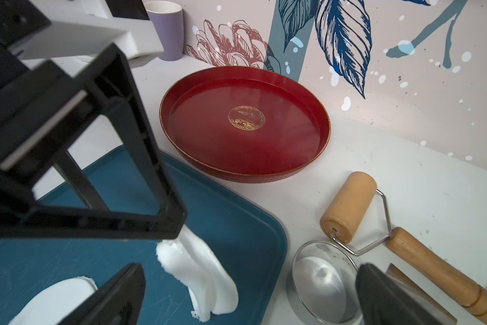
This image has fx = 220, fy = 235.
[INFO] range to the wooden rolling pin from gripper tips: 7.5 inches
